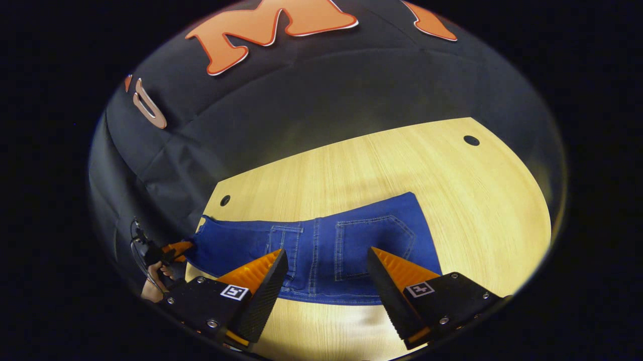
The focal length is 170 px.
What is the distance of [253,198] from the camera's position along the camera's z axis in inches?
19.42

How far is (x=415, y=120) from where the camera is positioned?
41.3 cm

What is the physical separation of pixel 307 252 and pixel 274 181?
32.9cm

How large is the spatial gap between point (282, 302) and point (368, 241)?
0.22 metres

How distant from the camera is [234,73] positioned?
0.26m

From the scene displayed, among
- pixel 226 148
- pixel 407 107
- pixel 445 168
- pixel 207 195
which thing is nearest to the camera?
pixel 445 168

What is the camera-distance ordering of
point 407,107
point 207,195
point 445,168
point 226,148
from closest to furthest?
1. point 445,168
2. point 407,107
3. point 226,148
4. point 207,195

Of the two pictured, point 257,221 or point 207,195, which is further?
point 207,195

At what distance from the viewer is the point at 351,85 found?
328mm

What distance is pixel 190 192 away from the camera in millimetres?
618

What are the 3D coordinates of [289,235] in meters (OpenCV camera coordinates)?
(-0.059, 0.105, 0.277)

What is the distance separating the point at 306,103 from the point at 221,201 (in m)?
0.53

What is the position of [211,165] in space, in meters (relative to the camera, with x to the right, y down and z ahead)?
(-0.465, -0.092, 0.564)

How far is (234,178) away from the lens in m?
0.64

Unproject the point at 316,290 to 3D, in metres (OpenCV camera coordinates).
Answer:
(-0.008, 0.179, 0.193)

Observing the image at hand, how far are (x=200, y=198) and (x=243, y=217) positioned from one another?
44.7 centimetres

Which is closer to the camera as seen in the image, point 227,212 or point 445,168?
point 445,168

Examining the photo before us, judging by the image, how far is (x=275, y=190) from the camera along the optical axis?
0.48 metres

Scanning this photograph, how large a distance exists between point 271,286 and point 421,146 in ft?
1.54

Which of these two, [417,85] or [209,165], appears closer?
[417,85]

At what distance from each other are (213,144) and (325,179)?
42.7cm

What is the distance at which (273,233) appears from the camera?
287 millimetres

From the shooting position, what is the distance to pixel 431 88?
12.02 inches
